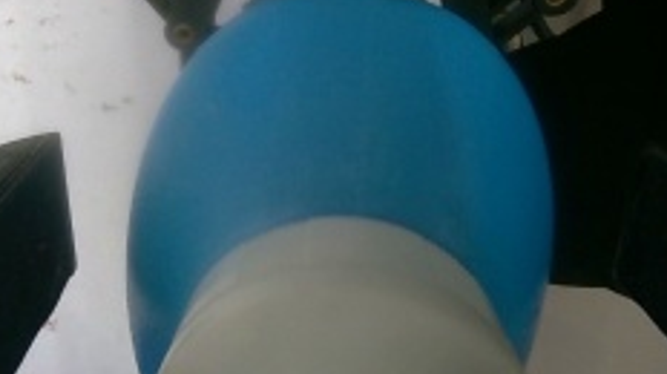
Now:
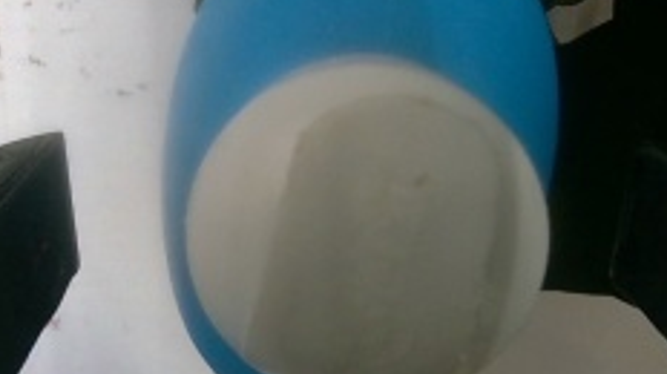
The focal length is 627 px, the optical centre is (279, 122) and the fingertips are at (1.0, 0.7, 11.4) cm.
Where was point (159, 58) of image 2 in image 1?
[141, 74]
